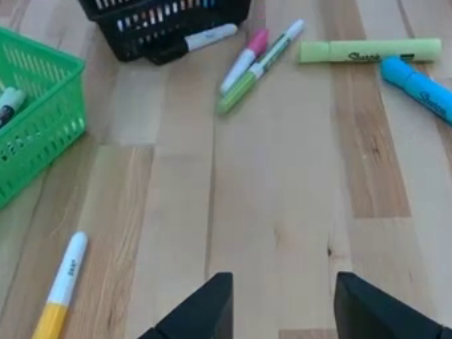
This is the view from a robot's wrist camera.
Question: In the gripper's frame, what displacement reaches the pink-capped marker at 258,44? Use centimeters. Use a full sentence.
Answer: Using the gripper's own axes, the move from the fingertips to the pink-capped marker at 258,44 is 0.2 centimeters left, 7.1 centimeters up and 30.4 centimeters forward.

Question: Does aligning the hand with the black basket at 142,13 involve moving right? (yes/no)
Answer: No.

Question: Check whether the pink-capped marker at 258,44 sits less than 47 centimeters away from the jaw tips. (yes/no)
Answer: Yes.

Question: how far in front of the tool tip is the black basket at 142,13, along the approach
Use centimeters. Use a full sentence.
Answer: Measured along the approach axis, the fingertips are short of the black basket at 142,13 by 28.9 centimeters.

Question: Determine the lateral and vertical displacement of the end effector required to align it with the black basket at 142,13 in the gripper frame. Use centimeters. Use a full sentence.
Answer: The alignment correction needed for the black basket at 142,13 in the gripper frame is 9.7 centimeters left and 9.4 centimeters up.

